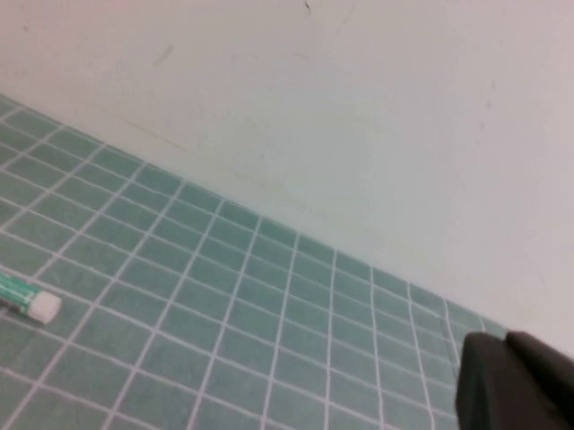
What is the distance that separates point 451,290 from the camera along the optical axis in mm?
677

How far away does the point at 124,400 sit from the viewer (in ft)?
1.163

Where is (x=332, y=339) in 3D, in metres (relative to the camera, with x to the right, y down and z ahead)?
(0.049, 0.111, 0.511)

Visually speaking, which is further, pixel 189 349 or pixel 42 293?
pixel 189 349

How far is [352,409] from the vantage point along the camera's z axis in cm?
44.1

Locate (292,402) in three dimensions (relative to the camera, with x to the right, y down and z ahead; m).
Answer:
(0.010, 0.140, 0.419)

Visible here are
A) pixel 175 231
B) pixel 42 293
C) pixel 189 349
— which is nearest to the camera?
pixel 42 293

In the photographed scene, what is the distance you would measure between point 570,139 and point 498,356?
1.812 feet

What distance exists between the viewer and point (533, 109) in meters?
0.562

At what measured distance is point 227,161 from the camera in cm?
64.0

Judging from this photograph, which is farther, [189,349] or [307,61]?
[307,61]

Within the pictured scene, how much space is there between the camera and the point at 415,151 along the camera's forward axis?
60.1cm

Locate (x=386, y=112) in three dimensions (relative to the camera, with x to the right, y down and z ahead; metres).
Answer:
(0.114, -0.119, 0.585)

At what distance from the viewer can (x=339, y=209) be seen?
64.7 centimetres

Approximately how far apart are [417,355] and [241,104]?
12.89 inches

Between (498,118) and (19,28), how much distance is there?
52.8cm

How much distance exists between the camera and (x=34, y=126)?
0.605m

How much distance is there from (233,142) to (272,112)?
59 mm

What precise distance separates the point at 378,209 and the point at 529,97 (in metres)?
0.196

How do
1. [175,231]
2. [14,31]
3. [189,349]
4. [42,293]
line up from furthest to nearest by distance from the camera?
[14,31] > [175,231] > [189,349] > [42,293]

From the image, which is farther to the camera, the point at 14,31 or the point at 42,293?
the point at 14,31

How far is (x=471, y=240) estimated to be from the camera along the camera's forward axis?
642mm

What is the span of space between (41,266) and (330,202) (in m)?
0.334
